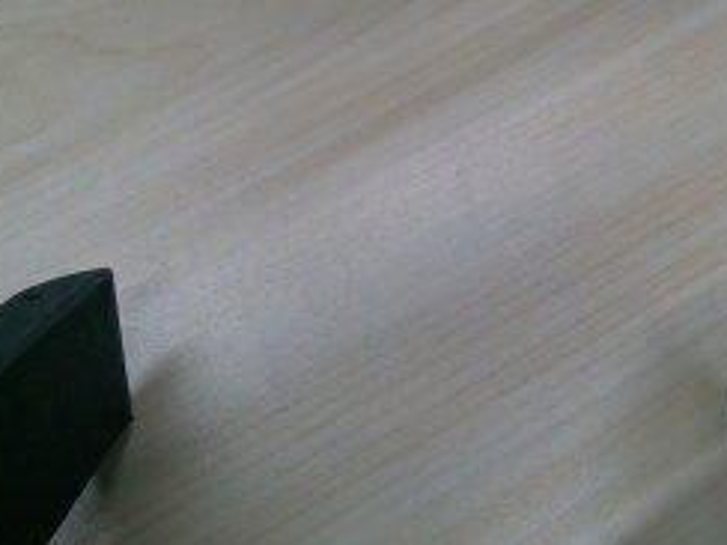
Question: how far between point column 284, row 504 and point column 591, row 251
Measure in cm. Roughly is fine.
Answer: 7 centimeters or so.

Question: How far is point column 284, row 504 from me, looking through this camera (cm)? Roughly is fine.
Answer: I'd say 10 centimeters.

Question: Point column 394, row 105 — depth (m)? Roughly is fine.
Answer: It's roughly 0.13 meters from the lens.

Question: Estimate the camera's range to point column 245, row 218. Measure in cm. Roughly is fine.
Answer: Approximately 12 centimeters.

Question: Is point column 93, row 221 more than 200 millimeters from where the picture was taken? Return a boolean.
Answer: false

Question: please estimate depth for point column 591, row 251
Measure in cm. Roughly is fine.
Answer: Close to 12 centimeters.

